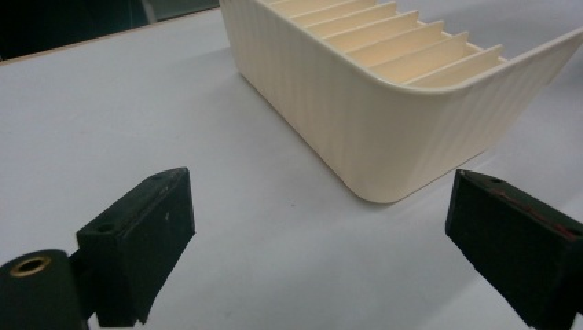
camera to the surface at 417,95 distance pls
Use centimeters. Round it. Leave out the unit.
11
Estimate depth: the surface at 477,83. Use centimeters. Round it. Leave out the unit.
12
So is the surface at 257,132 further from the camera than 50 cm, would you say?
No
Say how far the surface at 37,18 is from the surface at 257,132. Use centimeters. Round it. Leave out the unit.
141
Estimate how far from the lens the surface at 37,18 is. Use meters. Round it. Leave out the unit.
1.13
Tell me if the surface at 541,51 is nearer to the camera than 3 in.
No
